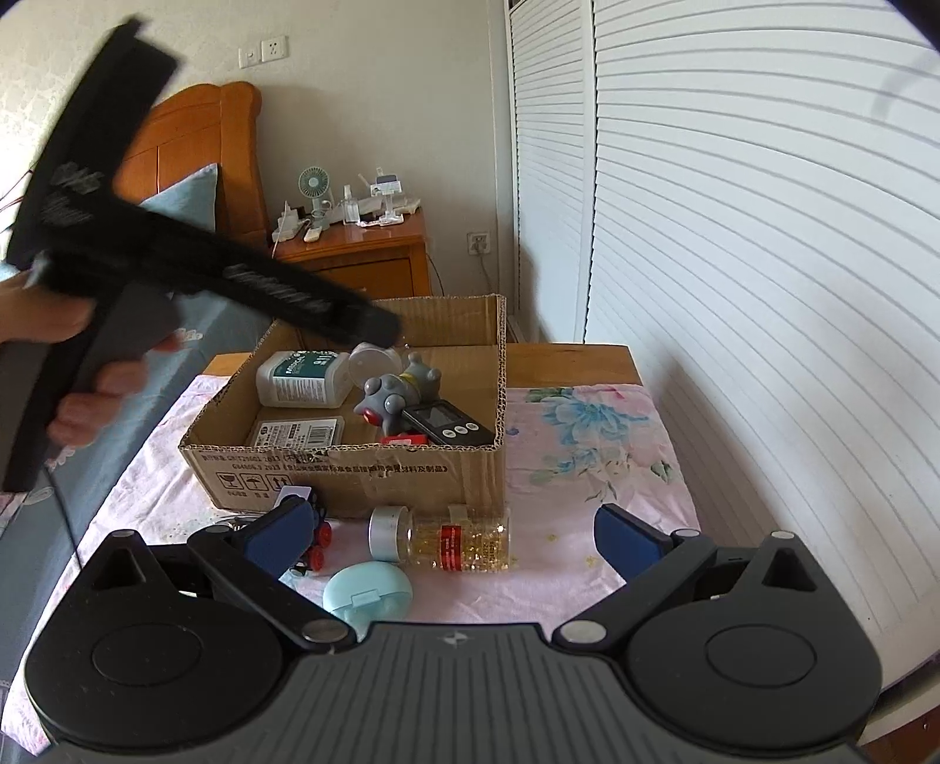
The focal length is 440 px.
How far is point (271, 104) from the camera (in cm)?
113.0
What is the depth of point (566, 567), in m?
0.281
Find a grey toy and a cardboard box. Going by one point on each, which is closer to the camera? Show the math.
Grey toy: pixel (416, 385), depth ≈ 38.2 cm
Cardboard box: pixel (458, 335), depth ≈ 49.9 cm
Comparison: 38.2 < 49.9
Answer: grey toy
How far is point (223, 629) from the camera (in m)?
0.052
